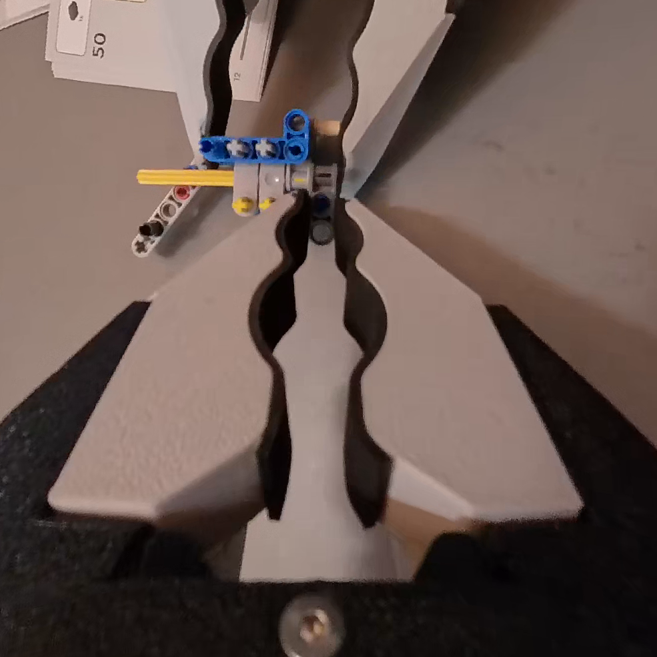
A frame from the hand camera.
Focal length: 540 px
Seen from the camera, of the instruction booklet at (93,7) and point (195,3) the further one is the instruction booklet at (93,7).
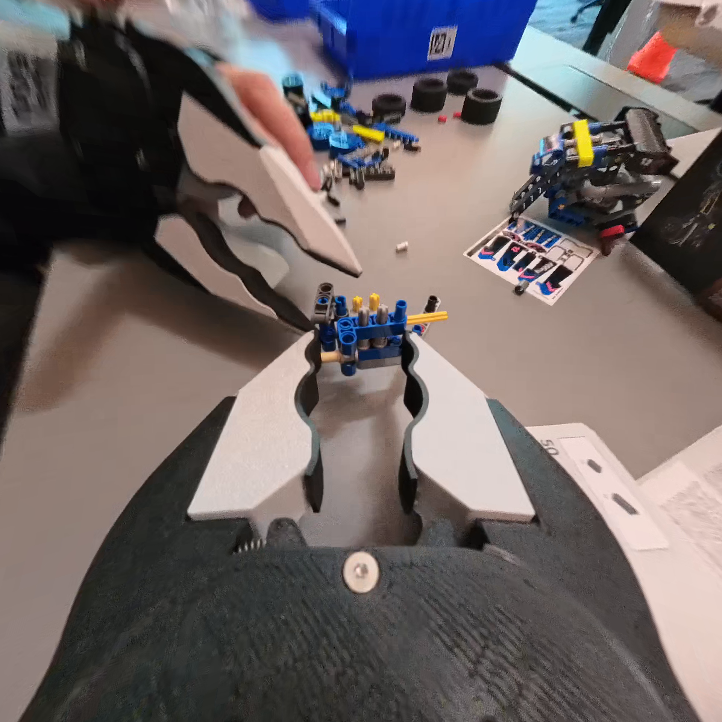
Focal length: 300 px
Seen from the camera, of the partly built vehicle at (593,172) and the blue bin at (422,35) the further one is the blue bin.
